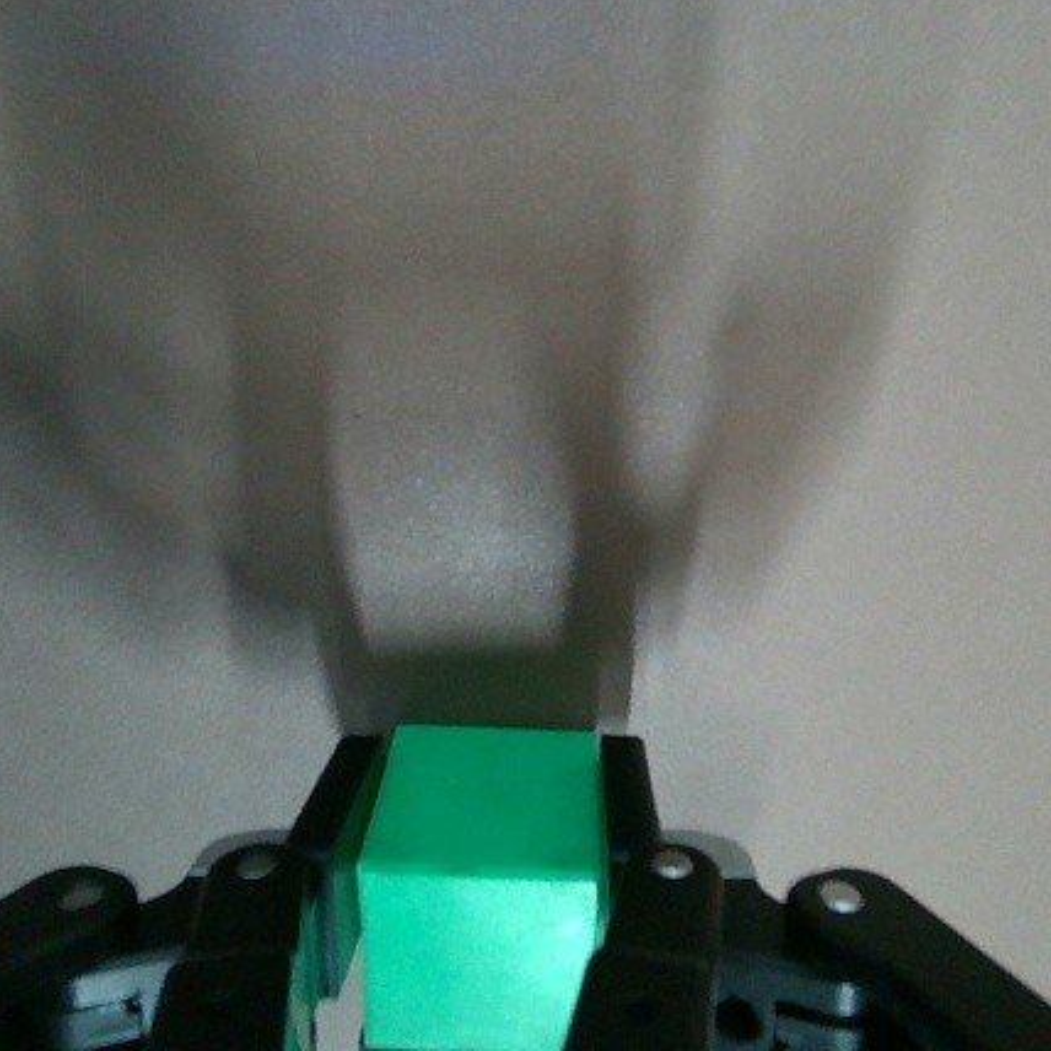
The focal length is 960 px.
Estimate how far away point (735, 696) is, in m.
0.16
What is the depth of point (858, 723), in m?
0.17
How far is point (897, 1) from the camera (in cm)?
11.2
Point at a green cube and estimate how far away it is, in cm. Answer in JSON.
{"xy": [484, 848], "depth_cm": 12.5}
